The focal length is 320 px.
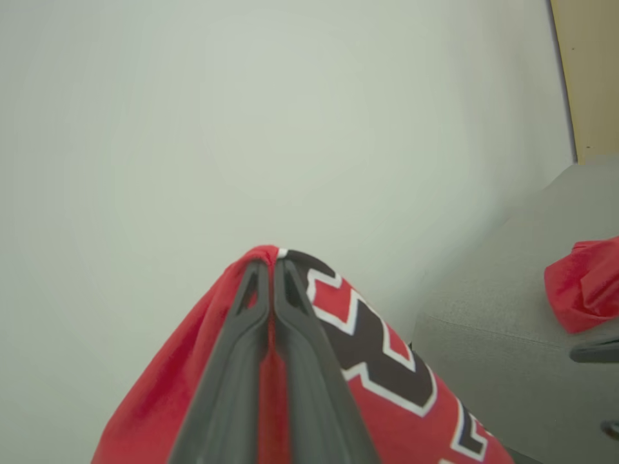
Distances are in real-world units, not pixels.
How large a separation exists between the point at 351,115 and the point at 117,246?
26.45 inches

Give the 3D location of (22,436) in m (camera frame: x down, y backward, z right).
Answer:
(0.366, -0.467, -0.510)

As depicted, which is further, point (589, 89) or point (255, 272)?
point (589, 89)

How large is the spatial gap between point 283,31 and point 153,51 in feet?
1.050

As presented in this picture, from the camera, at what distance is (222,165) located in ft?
2.250

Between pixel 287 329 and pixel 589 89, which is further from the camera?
pixel 589 89

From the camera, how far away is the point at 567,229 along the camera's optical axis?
0.715 metres

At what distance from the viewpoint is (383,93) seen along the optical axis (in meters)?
0.948

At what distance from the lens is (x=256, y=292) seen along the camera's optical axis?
8.9 cm

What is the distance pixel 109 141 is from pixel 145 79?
148mm

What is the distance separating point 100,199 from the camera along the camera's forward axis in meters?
0.557

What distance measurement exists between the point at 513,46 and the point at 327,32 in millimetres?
984

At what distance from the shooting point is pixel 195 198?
653mm

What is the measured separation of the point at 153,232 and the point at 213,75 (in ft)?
1.206

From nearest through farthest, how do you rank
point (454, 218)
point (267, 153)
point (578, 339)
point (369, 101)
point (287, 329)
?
1. point (287, 329)
2. point (578, 339)
3. point (267, 153)
4. point (369, 101)
5. point (454, 218)

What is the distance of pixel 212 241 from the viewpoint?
67.4 cm

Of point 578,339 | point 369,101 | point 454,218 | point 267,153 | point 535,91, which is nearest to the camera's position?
point 578,339

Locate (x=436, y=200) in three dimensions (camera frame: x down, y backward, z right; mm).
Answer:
(-102, -1084, 416)

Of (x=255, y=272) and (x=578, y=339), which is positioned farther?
(x=578, y=339)

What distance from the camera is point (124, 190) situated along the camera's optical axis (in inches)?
22.82

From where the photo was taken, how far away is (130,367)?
574 mm

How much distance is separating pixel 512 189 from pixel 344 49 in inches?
37.19

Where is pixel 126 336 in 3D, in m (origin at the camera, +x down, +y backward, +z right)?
(0.208, -0.573, -0.361)
